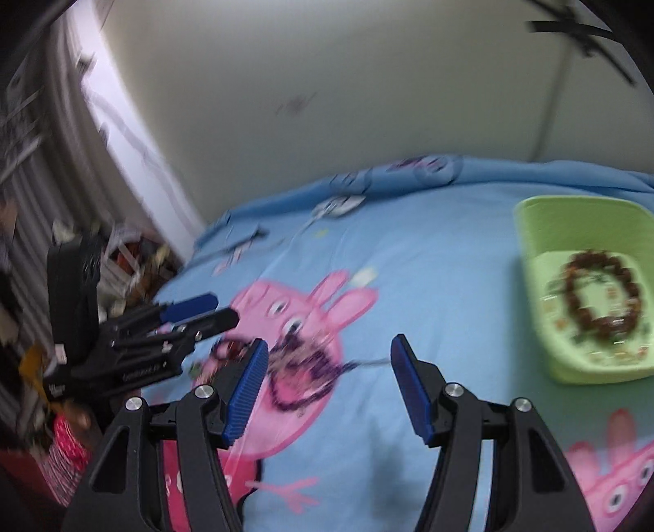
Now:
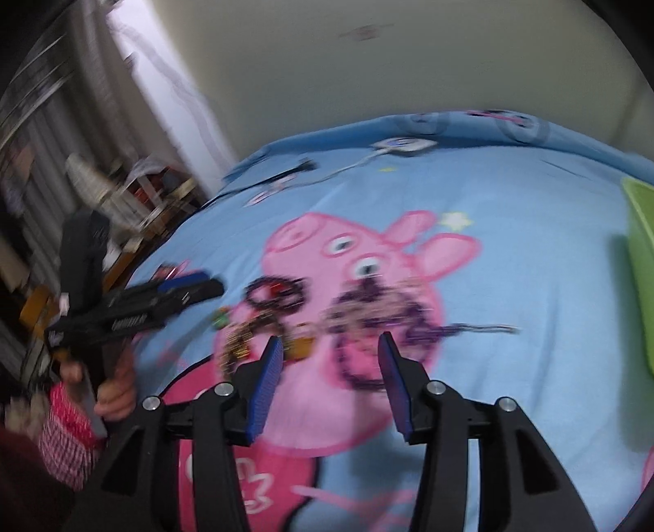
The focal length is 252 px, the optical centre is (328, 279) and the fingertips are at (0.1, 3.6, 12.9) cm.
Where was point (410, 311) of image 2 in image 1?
[319, 355]
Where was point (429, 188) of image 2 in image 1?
[350, 249]
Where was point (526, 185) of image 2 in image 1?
[434, 228]
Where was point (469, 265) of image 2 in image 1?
[367, 313]
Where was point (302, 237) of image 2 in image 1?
[252, 302]
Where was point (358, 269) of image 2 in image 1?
[288, 325]
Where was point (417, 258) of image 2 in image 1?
[329, 313]
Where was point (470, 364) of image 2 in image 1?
[358, 390]
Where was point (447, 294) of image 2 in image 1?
[347, 339]
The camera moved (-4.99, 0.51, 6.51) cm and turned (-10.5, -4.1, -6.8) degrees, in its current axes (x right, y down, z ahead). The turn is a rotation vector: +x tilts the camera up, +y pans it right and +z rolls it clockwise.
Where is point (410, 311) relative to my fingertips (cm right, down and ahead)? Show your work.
Same point in image 1: (319, 355)
Lens distortion: small
Without the rotation = (319, 355) rotated by (10.5, 4.1, 6.8) degrees = (331, 306)
Disparity in x = 331 - 410 = -79 px
Pixels from centre = 331 - 328 = 3 px
Depth = (focal length * move right - pixels from centre * move ahead) / disparity = (252 * (-4.99) - 3 * 6.51) / (-79) = (-1257.48 - 19.53) / (-79) = -1277.01 / (-79) = 16.2 cm
Right of the camera ≈ 5.5 cm
Down from the camera ≈ 2.1 cm
Offset = (right, down, depth) - fingertips = (5.5, 2.1, 16.2) - (0.1, 3.6, 12.9) = (5.4, -1.5, 3.3) cm
Between the fingers? no
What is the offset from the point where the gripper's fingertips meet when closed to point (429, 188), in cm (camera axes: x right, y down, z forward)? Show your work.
Same point in image 1: (350, 249)
Lens distortion: too large to triangulate
Depth by eye ≈ 24.1 cm
Right of the camera ≈ 10.7 cm
Down from the camera ≈ -9.7 cm
Offset = (right, down, depth) - fingertips = (10.7, -9.7, 24.1) - (0.1, 3.6, 12.9) = (10.6, -13.3, 11.2) cm
Between the fingers? no
